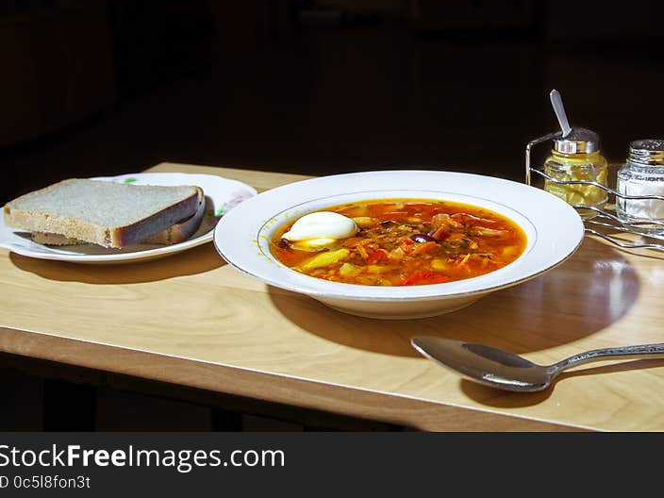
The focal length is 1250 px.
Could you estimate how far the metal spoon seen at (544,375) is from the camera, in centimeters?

62.0 centimeters.

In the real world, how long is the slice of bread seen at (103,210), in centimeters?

12.3 centimeters.

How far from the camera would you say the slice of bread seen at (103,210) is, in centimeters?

78.5 centimeters.

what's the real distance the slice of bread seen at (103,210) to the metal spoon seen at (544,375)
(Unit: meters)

0.318 meters.

